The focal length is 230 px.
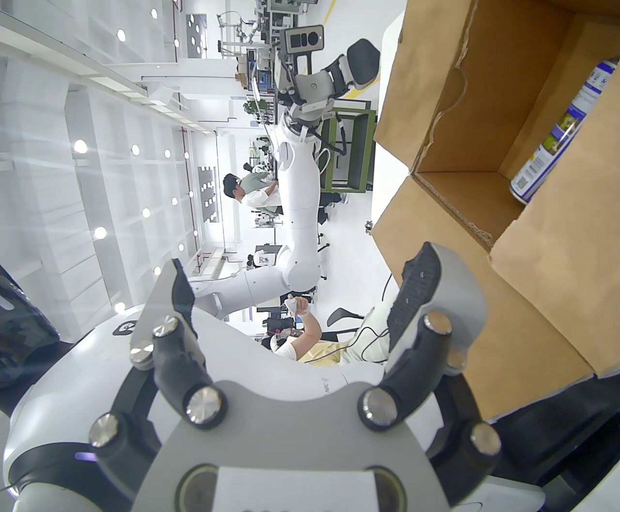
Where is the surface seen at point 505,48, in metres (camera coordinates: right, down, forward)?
(0.242, -0.232, 0.233)

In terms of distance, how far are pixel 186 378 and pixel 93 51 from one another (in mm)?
6105

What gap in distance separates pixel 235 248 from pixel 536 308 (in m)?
6.745

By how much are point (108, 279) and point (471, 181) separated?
6.130 m

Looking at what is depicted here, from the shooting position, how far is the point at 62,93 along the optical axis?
3.476 metres

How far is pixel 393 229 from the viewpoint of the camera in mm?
380

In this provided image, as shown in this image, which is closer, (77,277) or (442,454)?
(442,454)

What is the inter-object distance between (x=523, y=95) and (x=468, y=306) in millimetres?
384

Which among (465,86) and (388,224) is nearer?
(465,86)

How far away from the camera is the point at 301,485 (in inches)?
1.74

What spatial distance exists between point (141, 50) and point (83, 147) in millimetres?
2490

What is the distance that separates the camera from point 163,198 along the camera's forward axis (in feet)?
19.107

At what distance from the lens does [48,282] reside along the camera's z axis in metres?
3.577

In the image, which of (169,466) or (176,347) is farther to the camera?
(176,347)

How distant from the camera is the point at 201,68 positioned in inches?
201.32

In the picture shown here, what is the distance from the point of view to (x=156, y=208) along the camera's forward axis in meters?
5.600

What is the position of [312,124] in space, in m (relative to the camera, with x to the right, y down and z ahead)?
(0.021, -0.211, 0.391)

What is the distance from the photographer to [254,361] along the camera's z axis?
0.355m

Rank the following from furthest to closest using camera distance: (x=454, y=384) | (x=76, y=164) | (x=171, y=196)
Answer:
(x=171, y=196) > (x=76, y=164) > (x=454, y=384)

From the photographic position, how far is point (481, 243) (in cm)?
23.0

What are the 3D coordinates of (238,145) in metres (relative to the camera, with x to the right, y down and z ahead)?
(-1.729, -2.859, 6.378)

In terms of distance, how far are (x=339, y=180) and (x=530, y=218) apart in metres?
2.210

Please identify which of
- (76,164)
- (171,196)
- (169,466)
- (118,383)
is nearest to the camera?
(169,466)
